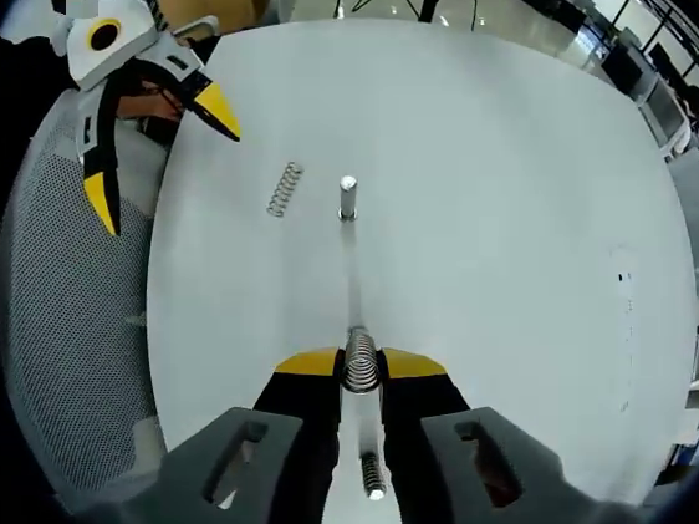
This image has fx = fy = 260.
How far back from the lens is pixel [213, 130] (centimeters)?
Close to 26.1 centimeters.
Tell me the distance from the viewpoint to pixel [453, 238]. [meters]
0.234 meters.
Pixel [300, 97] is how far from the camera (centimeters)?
That's 27.5 centimeters.
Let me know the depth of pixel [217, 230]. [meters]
It's roughly 0.229 meters from the lens.
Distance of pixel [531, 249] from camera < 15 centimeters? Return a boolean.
False
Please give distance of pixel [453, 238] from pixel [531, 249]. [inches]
It's about 3.9 inches.
